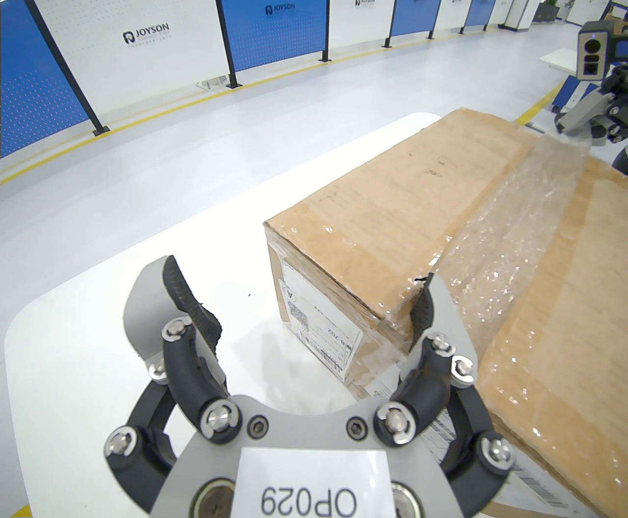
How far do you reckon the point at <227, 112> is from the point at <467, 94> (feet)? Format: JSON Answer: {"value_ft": 8.2}
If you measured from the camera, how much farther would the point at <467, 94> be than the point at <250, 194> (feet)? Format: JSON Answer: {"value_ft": 6.3}
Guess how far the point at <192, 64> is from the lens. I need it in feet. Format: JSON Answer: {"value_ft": 7.1}
